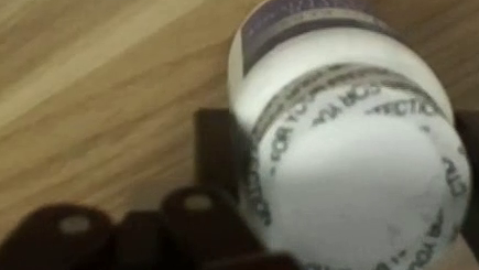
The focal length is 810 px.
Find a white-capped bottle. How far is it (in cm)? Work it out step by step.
Pixel: (357, 186)
Edges: (251, 146), (452, 125)
Size in pixels = sqrt((452 - 251)**2 + (146 - 125)**2) = 202 px
Physical size ~ 3.5 cm
Distance from the camera = focal length * physical size / size in pixels = 810 * 3.5 / 202 = 14.0 cm
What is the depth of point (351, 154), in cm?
14.0
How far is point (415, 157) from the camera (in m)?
0.140
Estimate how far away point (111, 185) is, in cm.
23.7
